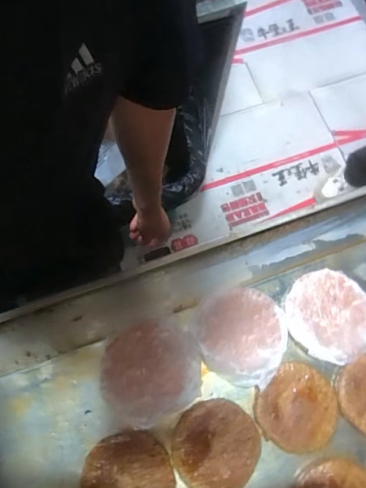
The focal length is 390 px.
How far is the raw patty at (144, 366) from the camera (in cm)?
44.8
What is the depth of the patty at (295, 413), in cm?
44.3
